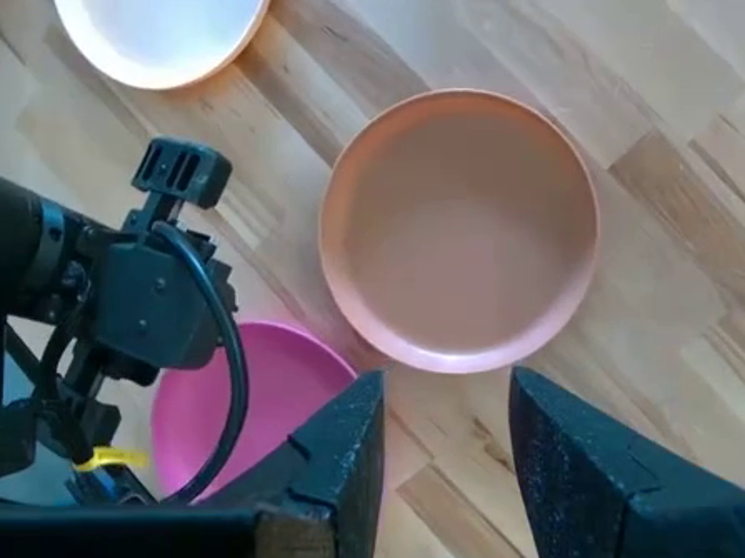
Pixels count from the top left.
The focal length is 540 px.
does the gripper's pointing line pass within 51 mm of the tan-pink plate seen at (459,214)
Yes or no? yes
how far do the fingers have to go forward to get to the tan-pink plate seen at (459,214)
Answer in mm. 273 mm
